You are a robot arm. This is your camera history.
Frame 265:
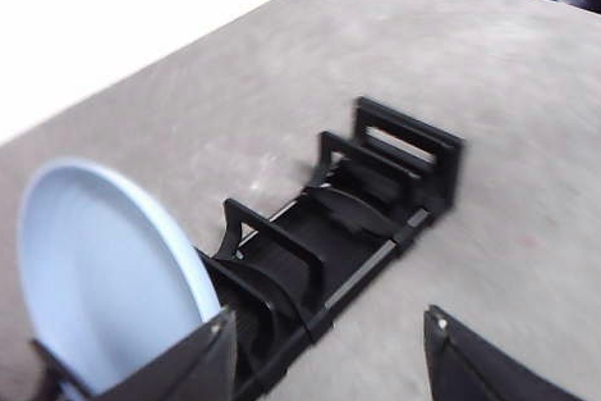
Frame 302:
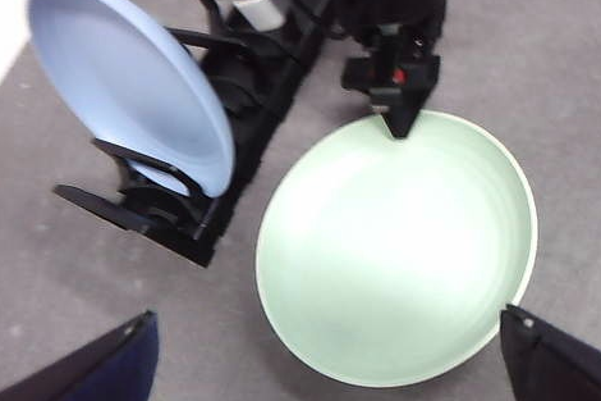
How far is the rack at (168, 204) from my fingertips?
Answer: approx. 394 millimetres
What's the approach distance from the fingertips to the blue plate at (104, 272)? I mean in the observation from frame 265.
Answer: approx. 230 millimetres
